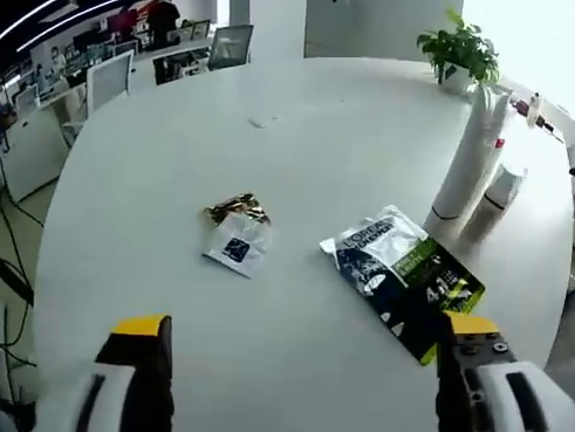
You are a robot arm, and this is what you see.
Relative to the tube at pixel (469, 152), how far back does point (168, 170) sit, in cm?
17.8

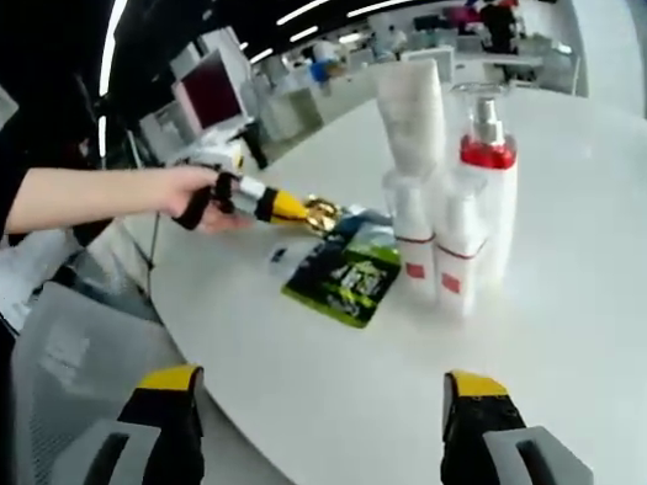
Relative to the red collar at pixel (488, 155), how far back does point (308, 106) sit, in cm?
301.7

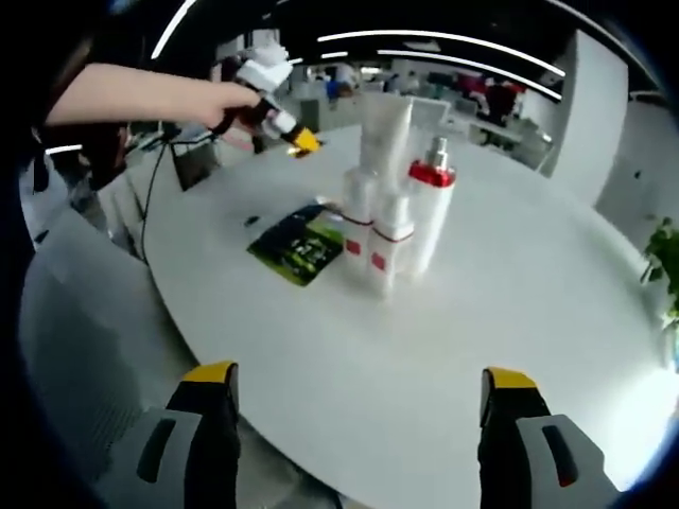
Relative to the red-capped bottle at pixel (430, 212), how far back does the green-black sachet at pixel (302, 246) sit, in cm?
9.8

